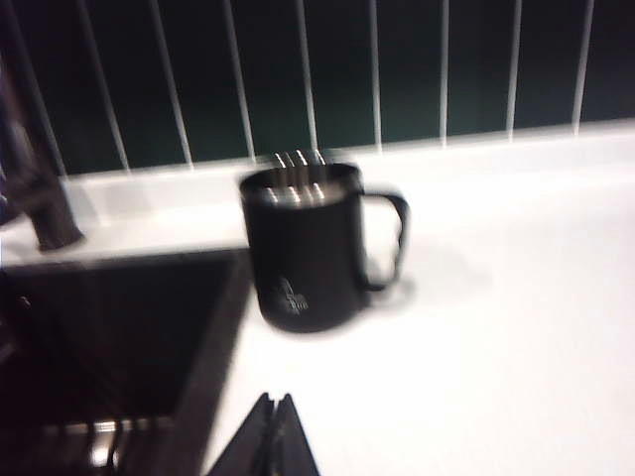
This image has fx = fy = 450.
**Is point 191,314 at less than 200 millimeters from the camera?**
No.

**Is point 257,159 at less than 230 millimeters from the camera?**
No.

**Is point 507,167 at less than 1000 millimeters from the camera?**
Yes.

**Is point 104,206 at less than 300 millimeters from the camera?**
No.

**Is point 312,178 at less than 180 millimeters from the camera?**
No.

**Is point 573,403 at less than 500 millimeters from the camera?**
Yes.

